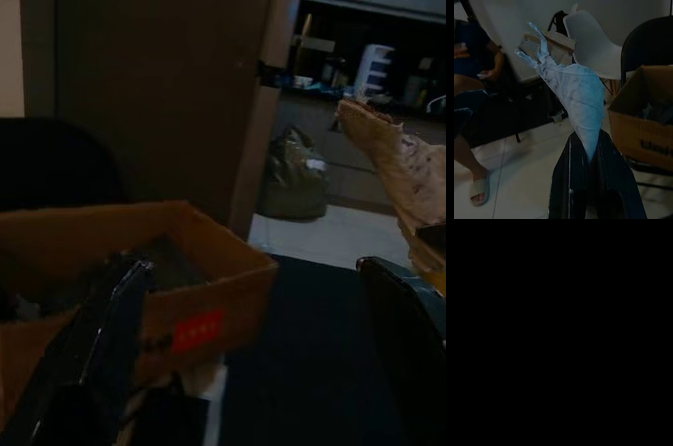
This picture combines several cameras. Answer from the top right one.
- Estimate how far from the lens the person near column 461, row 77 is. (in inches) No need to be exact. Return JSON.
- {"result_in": 37}
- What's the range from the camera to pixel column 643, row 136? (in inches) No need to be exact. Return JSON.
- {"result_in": 19}
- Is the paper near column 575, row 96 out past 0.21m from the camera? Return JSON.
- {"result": false}
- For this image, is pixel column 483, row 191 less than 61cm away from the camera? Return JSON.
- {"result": false}
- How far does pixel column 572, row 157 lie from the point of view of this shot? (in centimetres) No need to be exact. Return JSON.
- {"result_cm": 7}
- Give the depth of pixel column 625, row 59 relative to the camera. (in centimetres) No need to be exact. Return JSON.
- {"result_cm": 72}
